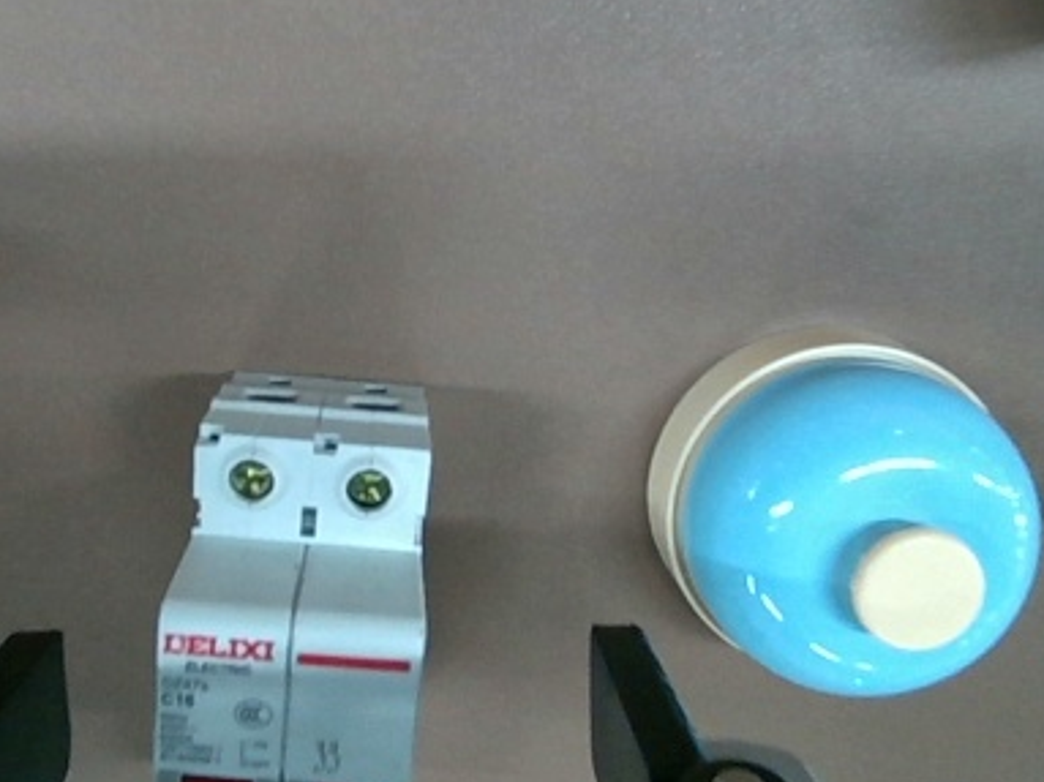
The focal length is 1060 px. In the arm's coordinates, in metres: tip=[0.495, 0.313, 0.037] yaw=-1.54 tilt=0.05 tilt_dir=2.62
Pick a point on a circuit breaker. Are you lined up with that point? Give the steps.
Circuit breaker: pixel (298, 652)
Going straight down, the gripper lands at: (327, 660)
Offset right in the image ≈ -0.002 m
Offset up in the image ≈ 0.015 m
Image right, in the arm's axes = (cos(yaw), sin(yaw)) = (cos(-1.54), sin(-1.54)) = (0.031, -1.000)
Image up, in the arm's axes = (-sin(yaw), cos(yaw)) = (1.000, 0.031)
Move = offset right · image right + offset up · image up = -0.002 · (0.031, -1.000) + 0.015 · (1.000, 0.031) = (0.015, 0.002) m
New position = tip + move = (0.495, 0.313) + (0.015, 0.002) = (0.510, 0.315) m
Distance to move = √(0.015² + 0.002²) = 0.015 m
Lined up (within 0.02 m)? 0.015 < 0.02, so yes
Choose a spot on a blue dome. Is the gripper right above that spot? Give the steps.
Blue dome: pixel (843, 535)
Going straight down, the gripper lands at: (327, 660)
Offset right in the image ≈ 0.080 m
Offset up in the image ≈ 0.020 m
Image right, in the arm's axes = (cos(yaw), sin(yaw)) = (cos(-1.54), sin(-1.54)) = (0.031, -1.000)
Image up, in the arm's axes = (-sin(yaw), cos(yaw)) = (1.000, 0.031)
Move = offset right · image right + offset up · image up = 0.080 · (0.031, -1.000) + 0.020 · (1.000, 0.031) = (0.022, -0.079) m
New position = tip + move = (0.495, 0.313) + (0.022, -0.079) = (0.517, 0.234) m
Distance to move = √(0.022² + (-0.079)²) = 0.082 m
Lined up (within 0.02 m)? 0.082 ≥ 0.02, so no
